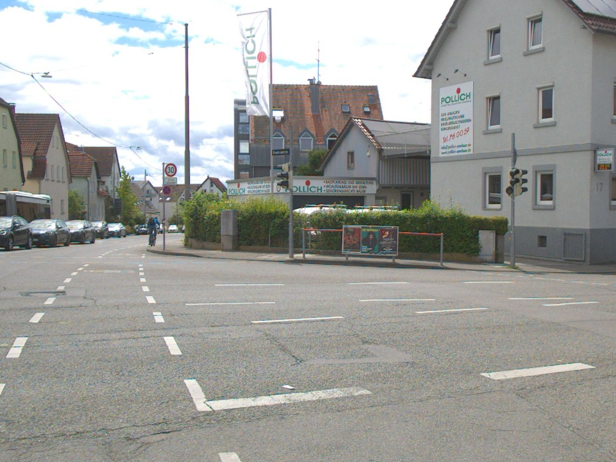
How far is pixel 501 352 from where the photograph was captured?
26.7 ft

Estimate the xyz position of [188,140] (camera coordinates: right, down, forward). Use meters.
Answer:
(-6.29, -4.53, 37.02)

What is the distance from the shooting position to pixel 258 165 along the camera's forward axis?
60.8 metres

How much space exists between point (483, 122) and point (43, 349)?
25.9m

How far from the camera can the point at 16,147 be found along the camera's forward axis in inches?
2244

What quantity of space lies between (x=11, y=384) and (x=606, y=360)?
6.29 m

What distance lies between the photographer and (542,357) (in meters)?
8.08

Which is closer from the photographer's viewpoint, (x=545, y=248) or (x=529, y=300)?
(x=529, y=300)

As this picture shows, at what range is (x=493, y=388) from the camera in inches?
263

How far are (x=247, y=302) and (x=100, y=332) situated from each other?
11.6 feet

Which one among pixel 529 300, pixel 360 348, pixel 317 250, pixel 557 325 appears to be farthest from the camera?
pixel 317 250

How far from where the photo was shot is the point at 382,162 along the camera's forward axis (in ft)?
122

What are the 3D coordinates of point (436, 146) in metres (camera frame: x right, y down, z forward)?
(6.08, -3.79, 33.01)

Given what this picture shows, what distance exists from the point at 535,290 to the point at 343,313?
20.2ft

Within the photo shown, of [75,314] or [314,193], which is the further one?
[314,193]

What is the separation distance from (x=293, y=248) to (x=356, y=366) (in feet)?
57.3

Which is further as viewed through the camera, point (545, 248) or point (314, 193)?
point (314, 193)

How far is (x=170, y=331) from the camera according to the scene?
28.1ft

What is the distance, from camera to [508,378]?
707cm

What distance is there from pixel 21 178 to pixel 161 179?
31988mm

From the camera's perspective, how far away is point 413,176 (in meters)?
38.3

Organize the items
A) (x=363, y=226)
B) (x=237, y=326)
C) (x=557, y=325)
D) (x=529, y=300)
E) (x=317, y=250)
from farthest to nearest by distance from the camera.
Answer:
(x=317, y=250) → (x=363, y=226) → (x=529, y=300) → (x=557, y=325) → (x=237, y=326)

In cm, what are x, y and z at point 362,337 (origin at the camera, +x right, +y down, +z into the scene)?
(67, 126, 865)
